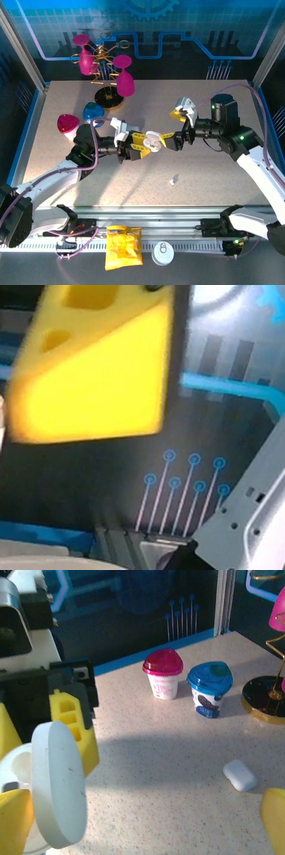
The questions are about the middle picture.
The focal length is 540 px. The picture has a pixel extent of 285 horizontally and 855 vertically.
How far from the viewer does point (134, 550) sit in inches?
28.85

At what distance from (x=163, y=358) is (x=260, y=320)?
0.648 m

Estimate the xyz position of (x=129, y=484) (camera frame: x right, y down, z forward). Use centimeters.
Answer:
(-2.0, 8.1, 76.3)

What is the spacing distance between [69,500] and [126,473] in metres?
0.090

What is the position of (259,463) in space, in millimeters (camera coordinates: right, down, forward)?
(90, 30, 445)

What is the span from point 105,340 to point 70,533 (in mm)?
688

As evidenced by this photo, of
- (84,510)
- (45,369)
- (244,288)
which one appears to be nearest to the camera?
(45,369)

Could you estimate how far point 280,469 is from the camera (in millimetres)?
431

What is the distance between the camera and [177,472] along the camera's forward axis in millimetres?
774

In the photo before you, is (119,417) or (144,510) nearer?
(119,417)

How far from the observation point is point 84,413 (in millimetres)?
107

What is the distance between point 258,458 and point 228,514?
0.050 metres

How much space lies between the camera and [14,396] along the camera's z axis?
0.097m

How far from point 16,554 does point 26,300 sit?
533 millimetres

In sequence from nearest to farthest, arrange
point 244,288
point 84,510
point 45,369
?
point 45,369, point 244,288, point 84,510

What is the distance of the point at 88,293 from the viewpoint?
11.3 centimetres

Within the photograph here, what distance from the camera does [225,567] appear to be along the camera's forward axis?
0.425 m

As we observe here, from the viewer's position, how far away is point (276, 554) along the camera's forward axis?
1.417 ft

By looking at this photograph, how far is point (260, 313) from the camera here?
2.391 ft

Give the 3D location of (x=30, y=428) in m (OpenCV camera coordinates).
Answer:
(-0.021, 0.000, 0.101)

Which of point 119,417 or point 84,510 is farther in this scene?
point 84,510

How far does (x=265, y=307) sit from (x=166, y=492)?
0.275m
